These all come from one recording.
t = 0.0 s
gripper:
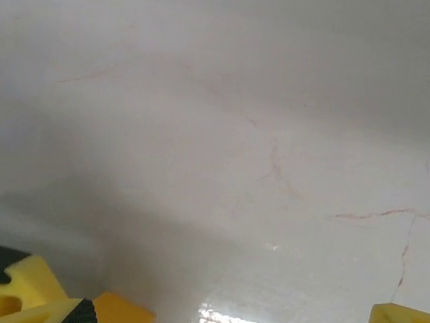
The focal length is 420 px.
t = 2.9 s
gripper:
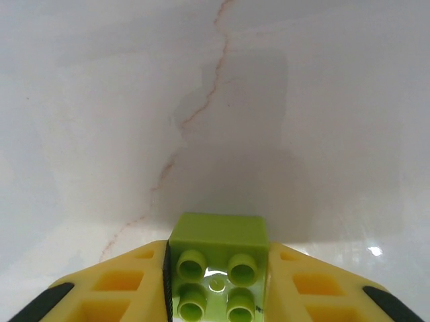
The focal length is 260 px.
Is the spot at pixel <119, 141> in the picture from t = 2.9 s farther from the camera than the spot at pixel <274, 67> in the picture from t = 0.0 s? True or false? False
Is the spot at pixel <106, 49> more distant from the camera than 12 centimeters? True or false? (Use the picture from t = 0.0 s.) True
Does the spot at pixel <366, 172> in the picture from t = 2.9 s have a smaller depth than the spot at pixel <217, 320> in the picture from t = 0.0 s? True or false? True
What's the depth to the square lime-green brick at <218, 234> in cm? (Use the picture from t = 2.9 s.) 8.6
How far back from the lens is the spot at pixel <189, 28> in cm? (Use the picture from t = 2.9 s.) 8.4
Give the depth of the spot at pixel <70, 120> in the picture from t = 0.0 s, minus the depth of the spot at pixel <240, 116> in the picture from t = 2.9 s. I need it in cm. 14.8
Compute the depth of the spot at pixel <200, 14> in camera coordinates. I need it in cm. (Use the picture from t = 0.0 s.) 21.8
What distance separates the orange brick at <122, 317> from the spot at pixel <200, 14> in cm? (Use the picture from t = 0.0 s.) 16.2
